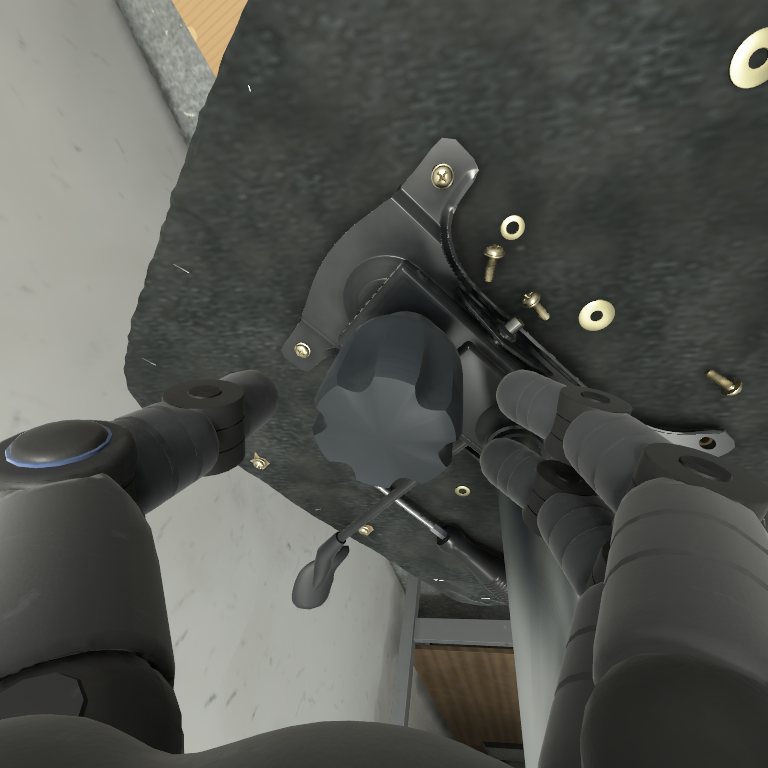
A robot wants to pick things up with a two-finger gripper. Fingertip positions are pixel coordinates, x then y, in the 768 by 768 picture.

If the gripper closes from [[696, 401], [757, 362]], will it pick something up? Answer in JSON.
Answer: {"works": true}

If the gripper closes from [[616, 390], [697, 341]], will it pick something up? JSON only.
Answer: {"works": false, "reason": "misses"}

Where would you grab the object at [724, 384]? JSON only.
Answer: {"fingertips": [[691, 361], [747, 391]]}

